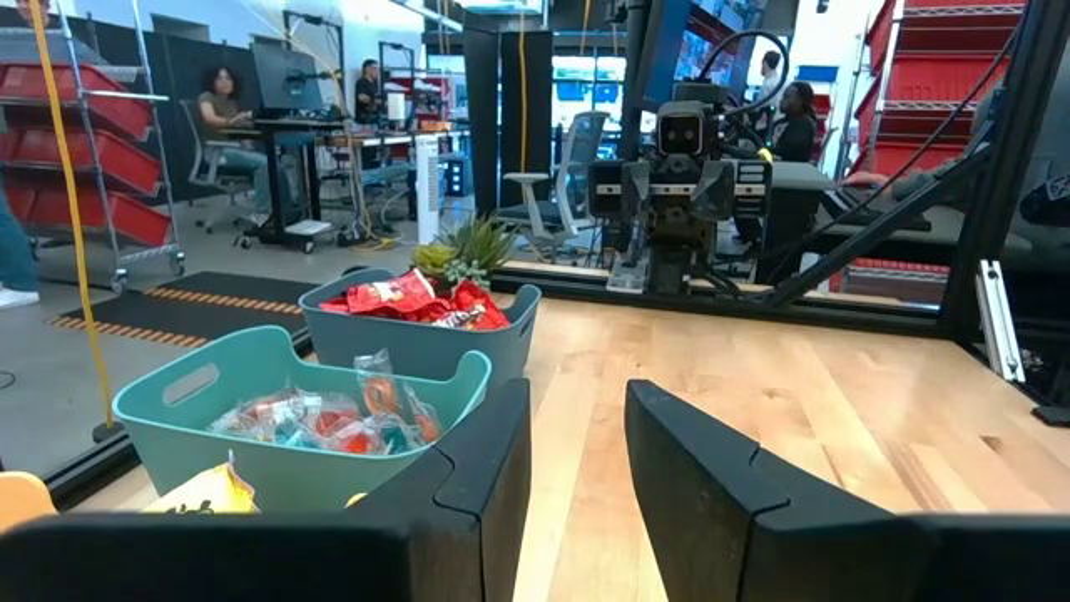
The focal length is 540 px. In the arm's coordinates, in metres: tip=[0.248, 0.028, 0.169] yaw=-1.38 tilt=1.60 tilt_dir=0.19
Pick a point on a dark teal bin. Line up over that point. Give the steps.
Dark teal bin: at (425, 345)
Spot straight below the gripper: below the image
Offset right in the image ~ -0.100 m
Offset up in the image ~ 0.307 m
Image right, in the arm's axes = (cos(yaw), sin(yaw)) = (cos(-1.38), sin(-1.38)) = (0.190, -0.982)
Image up, in the arm's axes = (-sin(yaw), cos(yaw)) = (0.982, 0.190)
Move = offset right * image right + offset up * image up = -0.100 * (0.190, -0.982) + 0.307 * (0.982, 0.190) = (0.282, 0.157) m
Goal = tip + move = (0.248, 0.028) + (0.282, 0.157) = (0.530, 0.185) m
Length of the move = sqrt(0.282**2 + 0.157**2) = 0.323 m
Lined up to begin with (within 0.02 m)? 0.323 >= 0.02, so no
